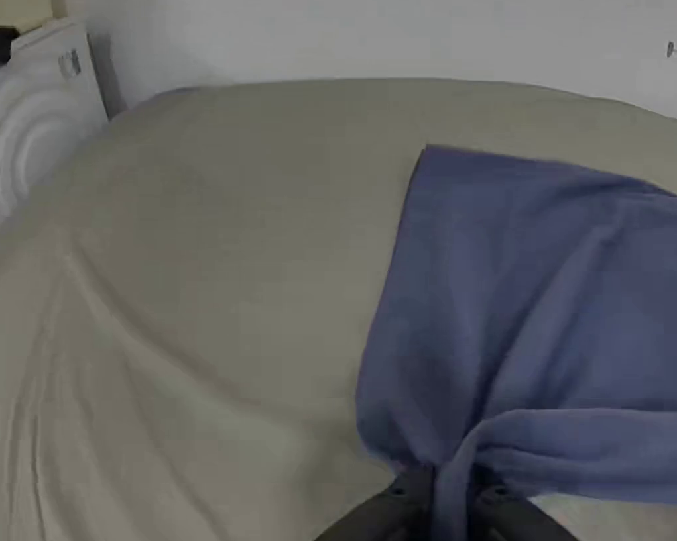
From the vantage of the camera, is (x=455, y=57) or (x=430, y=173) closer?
(x=430, y=173)

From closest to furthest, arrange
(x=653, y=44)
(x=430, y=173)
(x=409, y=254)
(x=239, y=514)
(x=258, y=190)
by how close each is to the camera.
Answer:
(x=239, y=514) < (x=409, y=254) < (x=430, y=173) < (x=258, y=190) < (x=653, y=44)

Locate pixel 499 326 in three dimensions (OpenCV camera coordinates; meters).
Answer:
(0.101, 0.035, 0.220)

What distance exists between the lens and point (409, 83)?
2.487ft

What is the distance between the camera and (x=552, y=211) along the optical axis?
0.927 feet

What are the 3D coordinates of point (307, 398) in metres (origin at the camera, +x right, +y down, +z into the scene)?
(-0.021, 0.076, 0.221)

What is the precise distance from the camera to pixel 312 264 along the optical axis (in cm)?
31.1

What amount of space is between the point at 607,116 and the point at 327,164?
593mm

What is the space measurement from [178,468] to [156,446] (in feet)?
0.08

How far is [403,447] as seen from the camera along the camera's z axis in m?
0.18

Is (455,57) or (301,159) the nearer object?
(301,159)

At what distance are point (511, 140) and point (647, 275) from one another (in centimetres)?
33.0

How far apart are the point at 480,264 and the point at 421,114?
40.6 centimetres

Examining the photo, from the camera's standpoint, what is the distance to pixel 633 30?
617 mm

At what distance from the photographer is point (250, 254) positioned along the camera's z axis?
13.12 inches

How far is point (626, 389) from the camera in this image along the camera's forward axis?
163 mm

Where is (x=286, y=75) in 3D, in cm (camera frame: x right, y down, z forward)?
(-16.9, -52.4, 95.2)

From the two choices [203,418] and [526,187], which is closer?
[203,418]

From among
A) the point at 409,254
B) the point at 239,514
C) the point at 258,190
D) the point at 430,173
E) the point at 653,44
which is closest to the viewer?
the point at 239,514

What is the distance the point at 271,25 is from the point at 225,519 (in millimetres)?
1051

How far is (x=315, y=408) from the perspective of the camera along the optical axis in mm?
215

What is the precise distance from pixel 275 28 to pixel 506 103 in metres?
0.64

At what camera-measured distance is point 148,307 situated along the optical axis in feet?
1.00
